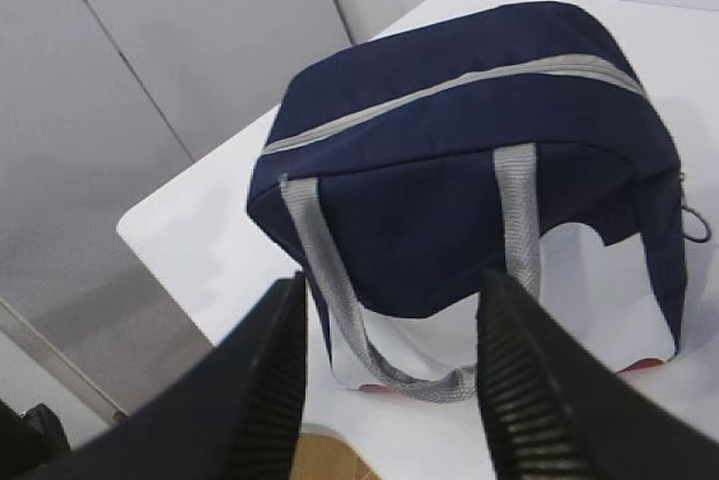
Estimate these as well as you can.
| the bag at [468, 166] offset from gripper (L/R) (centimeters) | right 4.2 |
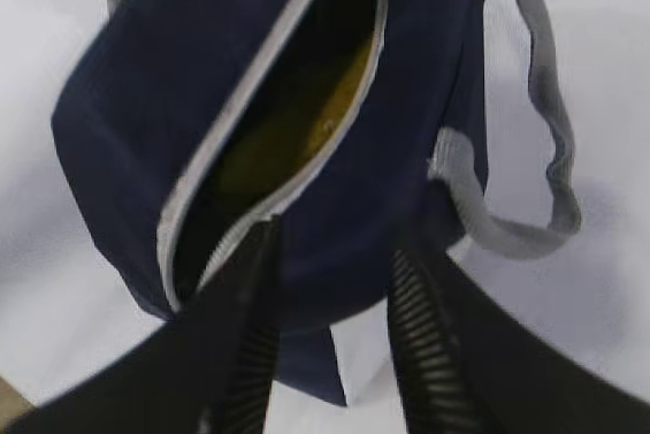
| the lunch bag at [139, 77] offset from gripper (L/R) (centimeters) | left 6.6 |
